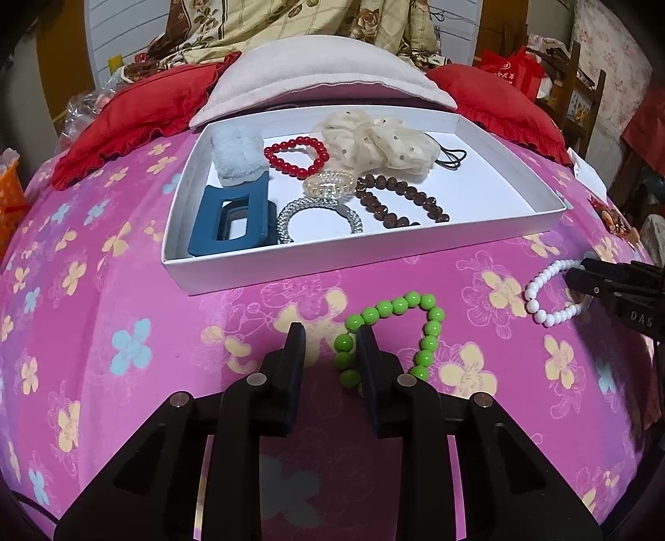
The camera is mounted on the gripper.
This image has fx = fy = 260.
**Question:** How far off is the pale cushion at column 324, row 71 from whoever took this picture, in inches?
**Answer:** about 11.4 in

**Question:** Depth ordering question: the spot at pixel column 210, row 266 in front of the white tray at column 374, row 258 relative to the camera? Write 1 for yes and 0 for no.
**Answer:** 1

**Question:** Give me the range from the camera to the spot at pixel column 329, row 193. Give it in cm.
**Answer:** about 18.8 cm

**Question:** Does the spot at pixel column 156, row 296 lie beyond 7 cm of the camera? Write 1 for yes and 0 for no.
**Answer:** 1

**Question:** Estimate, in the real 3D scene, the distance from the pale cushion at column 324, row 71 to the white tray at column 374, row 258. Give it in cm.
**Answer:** about 31.8 cm

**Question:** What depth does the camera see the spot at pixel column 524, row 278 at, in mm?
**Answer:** about 155 mm

